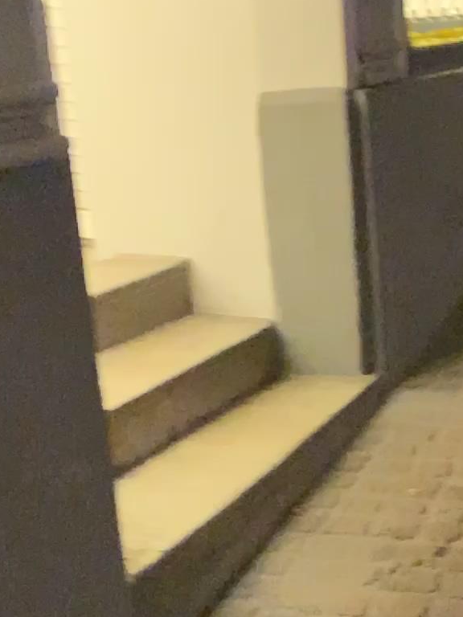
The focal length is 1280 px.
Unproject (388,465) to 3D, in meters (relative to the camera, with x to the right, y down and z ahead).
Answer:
(0.38, 0.37, 3.02)

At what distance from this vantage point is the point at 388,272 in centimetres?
349

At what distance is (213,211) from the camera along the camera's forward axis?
3630mm

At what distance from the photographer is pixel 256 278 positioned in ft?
11.7

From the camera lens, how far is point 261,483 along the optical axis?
278cm

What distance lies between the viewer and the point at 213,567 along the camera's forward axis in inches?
99.2

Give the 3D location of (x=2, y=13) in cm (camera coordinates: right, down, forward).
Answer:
(-31, -40, 184)

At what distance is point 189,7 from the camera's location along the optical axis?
3.53m

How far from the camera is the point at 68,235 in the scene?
2.01m

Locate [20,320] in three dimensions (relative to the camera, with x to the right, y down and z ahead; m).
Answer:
(-0.31, 0.02, 1.90)

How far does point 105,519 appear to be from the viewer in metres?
2.12

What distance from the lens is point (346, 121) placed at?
11.0 ft
